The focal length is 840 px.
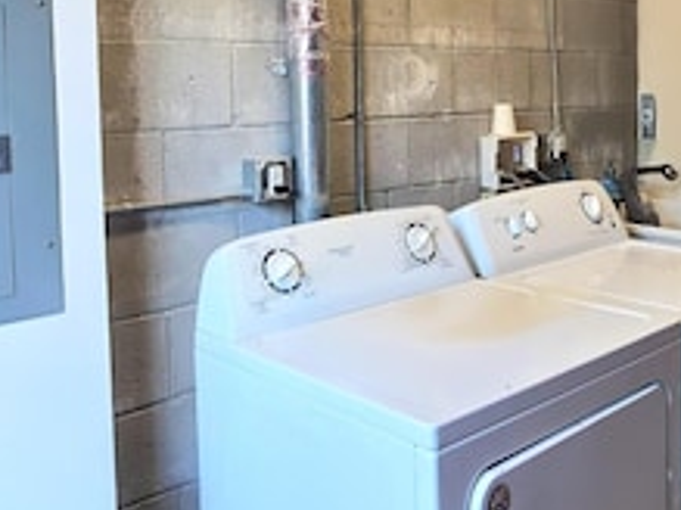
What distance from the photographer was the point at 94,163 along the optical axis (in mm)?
1473

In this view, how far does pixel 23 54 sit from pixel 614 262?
4.92ft

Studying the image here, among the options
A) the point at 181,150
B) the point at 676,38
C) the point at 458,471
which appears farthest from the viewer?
the point at 676,38

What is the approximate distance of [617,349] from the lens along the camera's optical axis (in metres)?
1.49

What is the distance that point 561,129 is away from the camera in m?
2.80

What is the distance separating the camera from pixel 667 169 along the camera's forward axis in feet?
10.2

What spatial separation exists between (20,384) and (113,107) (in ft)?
1.90

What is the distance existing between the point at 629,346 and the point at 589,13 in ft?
5.68

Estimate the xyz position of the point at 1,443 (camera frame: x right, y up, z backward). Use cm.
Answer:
(-56, -30, -143)

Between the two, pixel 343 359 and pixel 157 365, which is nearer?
pixel 343 359

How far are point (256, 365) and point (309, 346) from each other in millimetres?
100

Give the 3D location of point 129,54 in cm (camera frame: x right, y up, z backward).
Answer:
(-44, 42, -170)

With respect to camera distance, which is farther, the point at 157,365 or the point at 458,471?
the point at 157,365

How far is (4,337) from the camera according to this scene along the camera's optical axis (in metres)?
1.41

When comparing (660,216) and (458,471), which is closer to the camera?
(458,471)

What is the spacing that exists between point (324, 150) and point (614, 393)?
0.82 metres

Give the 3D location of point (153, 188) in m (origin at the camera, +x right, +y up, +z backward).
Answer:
(-0.40, 0.15, -1.77)

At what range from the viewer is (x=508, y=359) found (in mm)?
1449

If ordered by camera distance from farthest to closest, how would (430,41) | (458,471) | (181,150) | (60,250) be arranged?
(430,41), (181,150), (60,250), (458,471)

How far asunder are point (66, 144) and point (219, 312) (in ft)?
1.39

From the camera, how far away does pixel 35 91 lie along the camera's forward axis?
137cm

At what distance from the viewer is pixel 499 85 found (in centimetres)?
256

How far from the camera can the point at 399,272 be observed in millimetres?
1832
